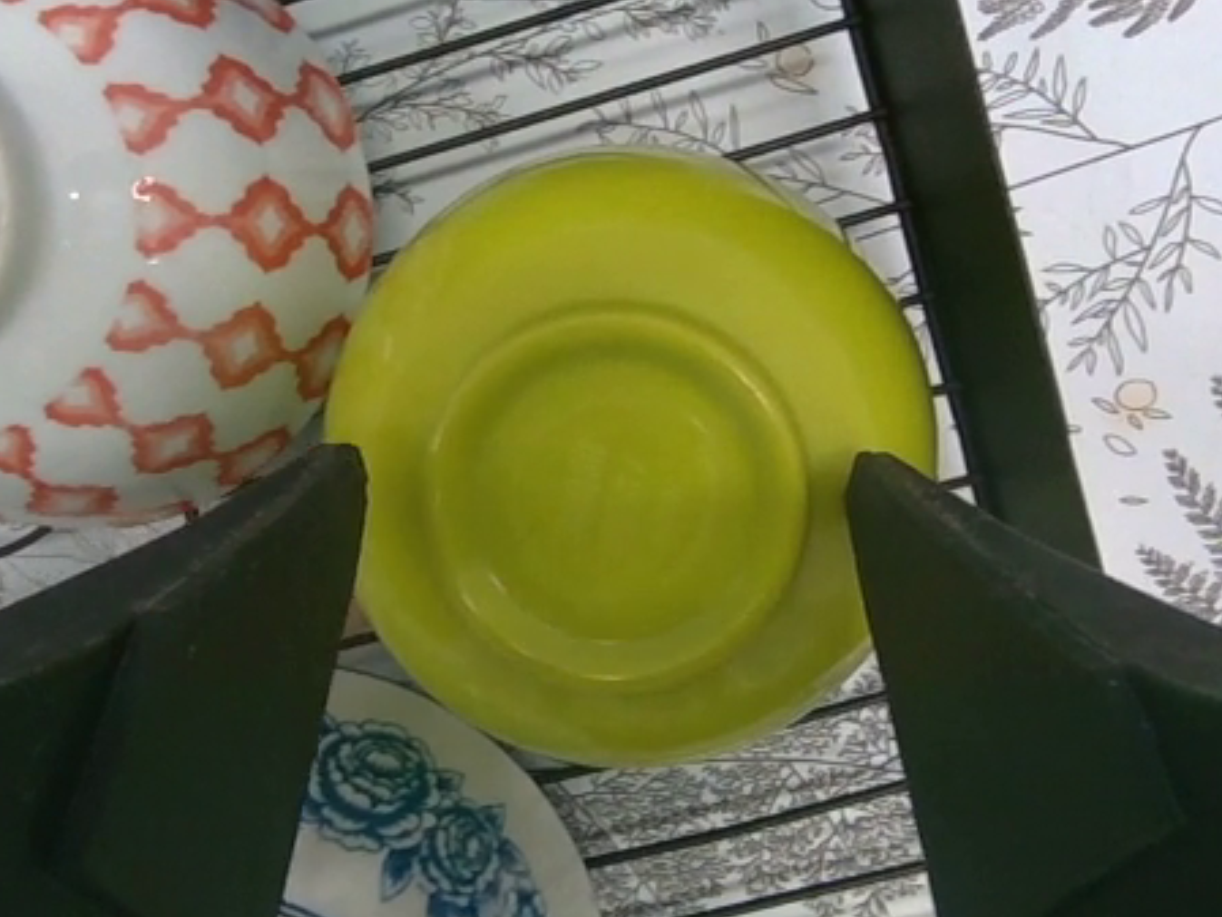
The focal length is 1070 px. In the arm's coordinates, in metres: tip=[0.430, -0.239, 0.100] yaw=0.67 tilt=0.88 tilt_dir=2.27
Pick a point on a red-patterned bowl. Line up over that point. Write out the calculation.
Red-patterned bowl: at (69, 213)
Where the gripper would land: (602, 476)
Error right in the image ≈ -0.078 m
Error up in the image ≈ 0.036 m
Image right, in the arm's axes = (cos(yaw), sin(yaw)) = (cos(0.67), sin(0.67)) = (0.784, 0.621)
Image up, in the arm's axes = (-sin(yaw), cos(yaw)) = (-0.621, 0.784)
Move = error right * image right + error up * image up = -0.078 * (0.784, 0.621) + 0.036 * (-0.621, 0.784) = (-0.084, -0.020) m
Target = tip + move = (0.430, -0.239) + (-0.084, -0.020) = (0.346, -0.259) m
Length of the move = sqrt((-0.084)^2 + (-0.020)^2) = 0.086 m
Lined up to begin with (within 0.02 m)? 0.086 >= 0.02, so no
